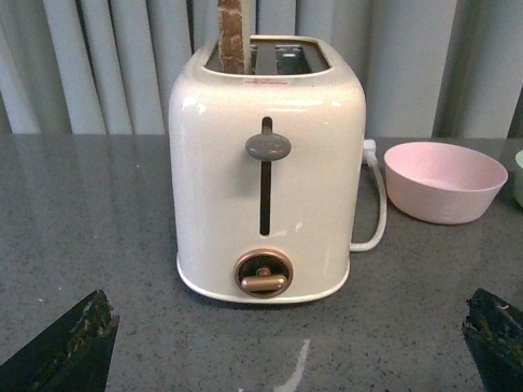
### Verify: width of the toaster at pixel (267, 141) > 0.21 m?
No

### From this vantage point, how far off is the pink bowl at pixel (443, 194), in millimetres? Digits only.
394

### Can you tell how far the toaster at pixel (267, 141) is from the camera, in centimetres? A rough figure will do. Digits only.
23

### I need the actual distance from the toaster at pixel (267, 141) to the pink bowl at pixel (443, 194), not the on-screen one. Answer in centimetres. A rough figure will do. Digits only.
24

